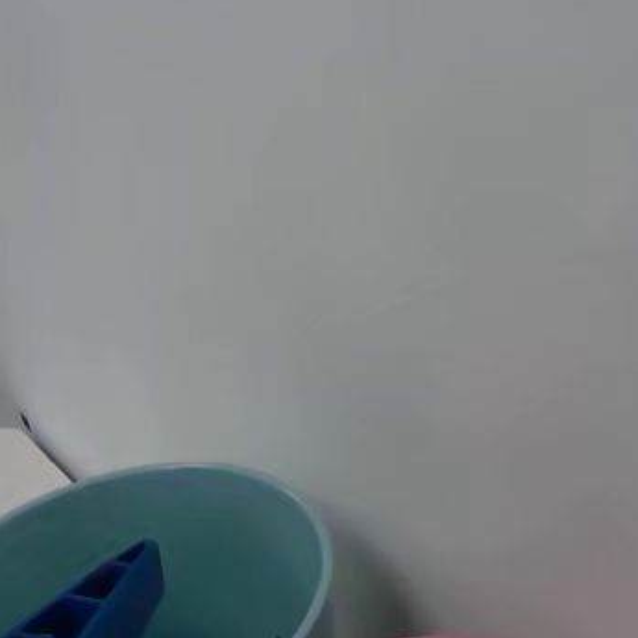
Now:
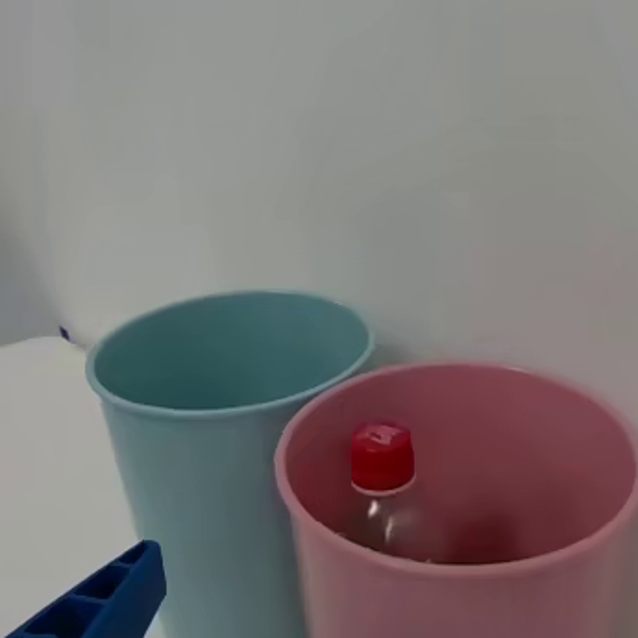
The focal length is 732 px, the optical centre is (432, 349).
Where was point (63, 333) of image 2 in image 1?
[24, 423]
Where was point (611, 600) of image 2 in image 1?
out of view
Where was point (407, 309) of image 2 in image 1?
[390, 509]
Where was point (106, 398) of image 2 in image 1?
out of view
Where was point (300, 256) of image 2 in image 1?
[251, 406]
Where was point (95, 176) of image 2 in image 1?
[32, 263]
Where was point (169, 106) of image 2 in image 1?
[93, 193]
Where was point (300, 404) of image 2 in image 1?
out of view
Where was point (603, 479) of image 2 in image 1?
out of view
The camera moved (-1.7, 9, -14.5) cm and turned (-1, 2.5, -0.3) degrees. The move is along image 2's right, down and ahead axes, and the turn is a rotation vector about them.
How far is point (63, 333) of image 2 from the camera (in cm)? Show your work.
Same point in image 1: (24, 423)
Lens distortion: small
Without the rotation = (24, 423) rotated by (1, -2.5, 0.3) degrees = (-19, 410)
Shift in x = -19 - 63 = -82 px
Pixels from centre = -19 - 432 = -451 px
Depth = (focal length × move right - pixels from centre × move ahead) / shift = (732 × (-1.7) - (-451) × (-14.5)) / (-82) = (-1244.4 - 6539.5) / (-82) = -7783.9 / (-82) = 94.9 cm
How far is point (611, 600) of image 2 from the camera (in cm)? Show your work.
Same point in image 1: out of view, so can't triangulate
Depth ≈ 31.4 cm
